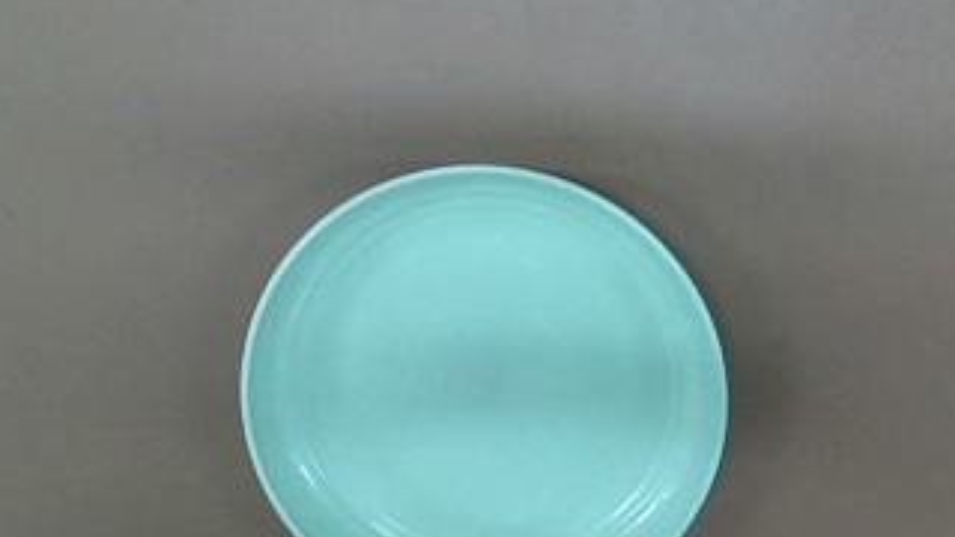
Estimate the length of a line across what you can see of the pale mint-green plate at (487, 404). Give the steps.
Physical size ≈ 19.9 cm
Opposite edges: (243, 396), (726, 396)
Size in pixels = 726 − 243 = 483 px
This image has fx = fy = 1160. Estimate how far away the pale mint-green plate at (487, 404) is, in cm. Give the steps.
Depth = focal length × physical size / size in pixels = 1160 × 19.9 / 483 = 47.8 cm
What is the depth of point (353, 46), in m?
0.469
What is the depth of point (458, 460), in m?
0.498
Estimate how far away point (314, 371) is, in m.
0.489
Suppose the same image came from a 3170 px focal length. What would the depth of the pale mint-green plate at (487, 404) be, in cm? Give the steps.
Depth = focal length × physical size / size in pixels = 3170 × 19.9 / 483 = 130.6 cm
